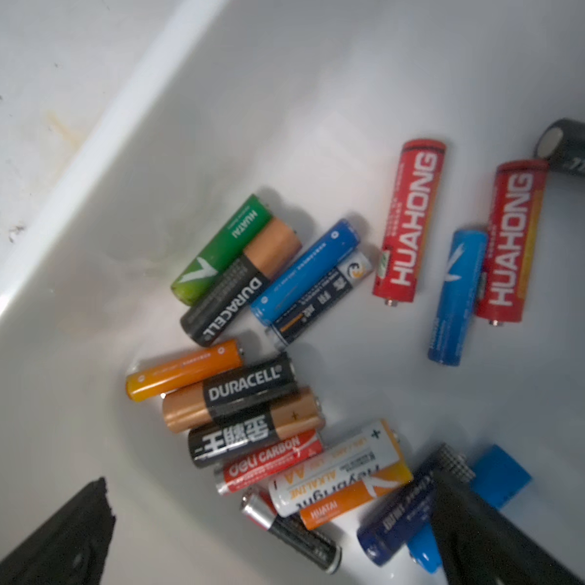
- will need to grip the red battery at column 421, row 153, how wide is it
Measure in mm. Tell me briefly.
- It's about 13 millimetres across.
